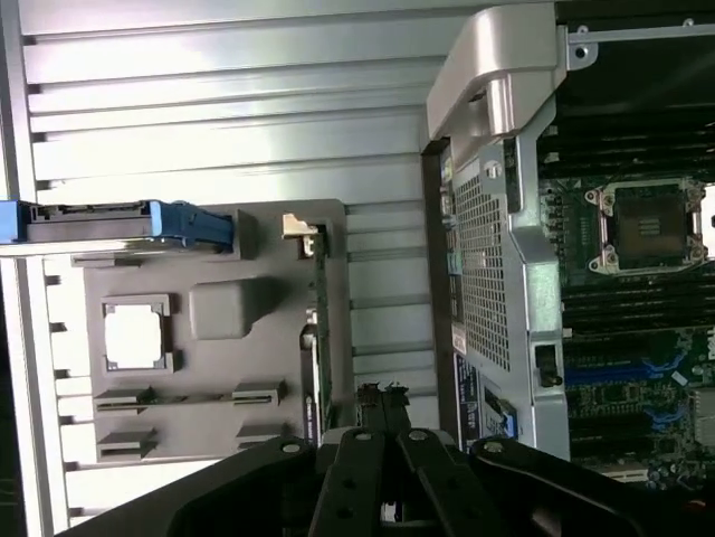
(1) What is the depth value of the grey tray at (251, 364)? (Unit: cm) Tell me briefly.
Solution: Roughly 36.5 cm.
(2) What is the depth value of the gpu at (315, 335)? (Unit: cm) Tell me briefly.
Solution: Roughly 29.2 cm.
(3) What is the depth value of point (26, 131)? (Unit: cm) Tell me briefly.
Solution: Roughly 37.0 cm.
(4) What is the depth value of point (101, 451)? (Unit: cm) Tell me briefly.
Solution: Roughly 34.6 cm.
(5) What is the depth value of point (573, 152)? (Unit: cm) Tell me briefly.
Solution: Roughly 35.1 cm.
